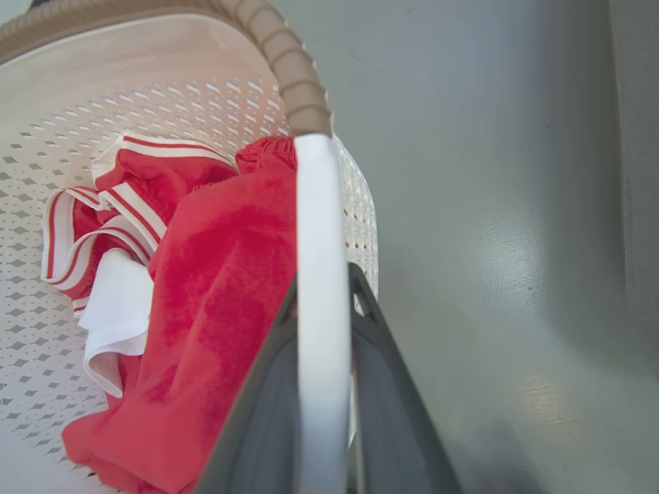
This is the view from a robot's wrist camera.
farther of point (41,136) and point (206,337) ... point (41,136)
point (498,46) depth value ... 22 cm
sensor-to-point (460,71) distance ... 22 cm
camera range to point (82,258) ... 23 cm
more remote of point (4,160) and point (127,84) ... point (4,160)
point (460,71)–point (206,337) distance ... 22 cm
